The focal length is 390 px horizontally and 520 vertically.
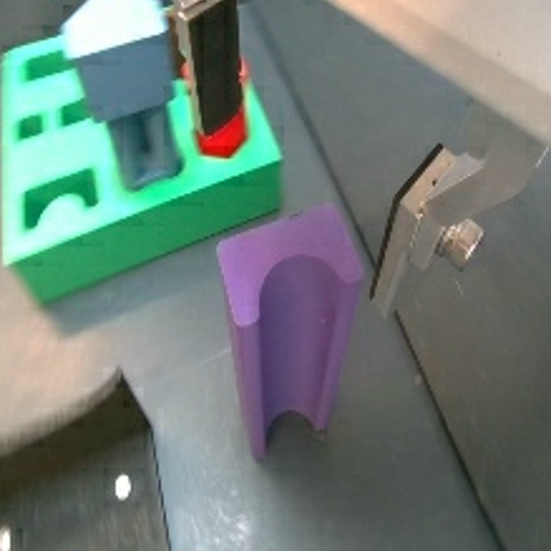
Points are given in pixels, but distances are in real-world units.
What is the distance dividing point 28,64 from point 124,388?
330mm

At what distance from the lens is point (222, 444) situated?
290 mm

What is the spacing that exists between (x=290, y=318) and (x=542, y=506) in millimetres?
183

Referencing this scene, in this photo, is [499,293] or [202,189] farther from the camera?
[202,189]

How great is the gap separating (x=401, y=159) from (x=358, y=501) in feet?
0.700

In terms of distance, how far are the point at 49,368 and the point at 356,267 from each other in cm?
26.6

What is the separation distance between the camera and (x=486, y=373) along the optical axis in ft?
0.896

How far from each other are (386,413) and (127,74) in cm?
26.1

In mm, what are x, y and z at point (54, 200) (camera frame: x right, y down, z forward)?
(-197, -51, 347)

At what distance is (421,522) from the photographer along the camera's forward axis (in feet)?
0.878

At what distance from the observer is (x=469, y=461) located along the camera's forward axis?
27.4 centimetres

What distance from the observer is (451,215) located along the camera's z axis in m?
0.100

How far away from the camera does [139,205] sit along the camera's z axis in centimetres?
32.3

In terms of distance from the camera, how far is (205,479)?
0.916 ft

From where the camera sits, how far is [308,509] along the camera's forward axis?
0.271 metres

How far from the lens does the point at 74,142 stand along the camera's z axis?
0.355 meters

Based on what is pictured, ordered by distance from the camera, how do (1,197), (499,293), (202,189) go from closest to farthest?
(499,293) → (202,189) → (1,197)

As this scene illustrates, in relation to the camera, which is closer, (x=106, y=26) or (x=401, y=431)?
(x=106, y=26)

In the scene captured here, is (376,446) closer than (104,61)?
No

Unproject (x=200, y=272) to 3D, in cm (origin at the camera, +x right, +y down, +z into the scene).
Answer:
(-6.8, -0.2, 35.5)

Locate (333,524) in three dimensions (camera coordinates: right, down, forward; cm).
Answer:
(3.9, 12.7, 26.7)

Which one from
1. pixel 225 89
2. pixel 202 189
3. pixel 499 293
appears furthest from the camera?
pixel 202 189

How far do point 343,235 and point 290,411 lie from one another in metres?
0.152
